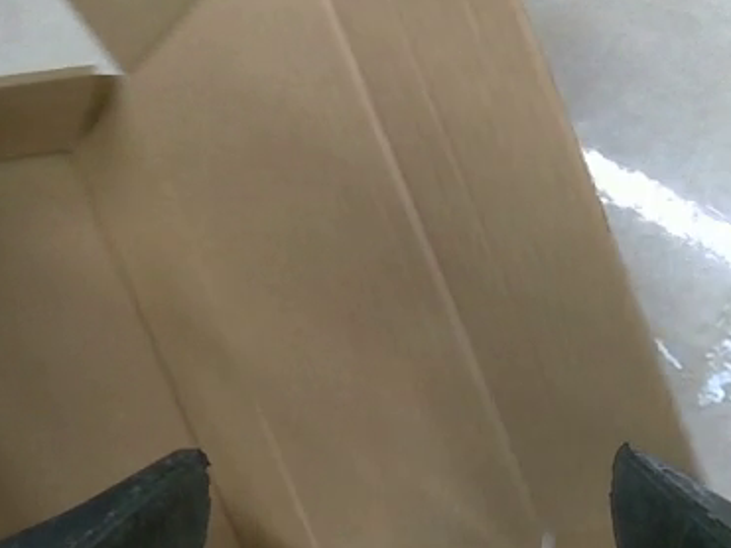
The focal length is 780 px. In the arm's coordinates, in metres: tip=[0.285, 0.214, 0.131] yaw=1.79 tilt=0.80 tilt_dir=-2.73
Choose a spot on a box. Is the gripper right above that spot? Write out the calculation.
Box: at (308, 249)
Spot straight below the gripper: (477, 389)
Offset right in the picture ≈ -0.044 m
Offset up in the picture ≈ 0.045 m
Picture right, in the arm's axes = (cos(yaw), sin(yaw)) = (cos(1.79), sin(1.79)) = (-0.217, 0.976)
Picture up, in the arm's axes = (-sin(yaw), cos(yaw)) = (-0.976, -0.217)
Move = offset right × picture right + offset up × picture up = -0.044 × (-0.217, 0.976) + 0.045 × (-0.976, -0.217) = (-0.034, -0.053) m
New position = tip + move = (0.285, 0.214) + (-0.034, -0.053) = (0.251, 0.161) m
Length of the move = √((-0.034)² + (-0.053)²) = 0.063 m
Lined up (within 0.02 m)? 0.063 ≥ 0.02, so no
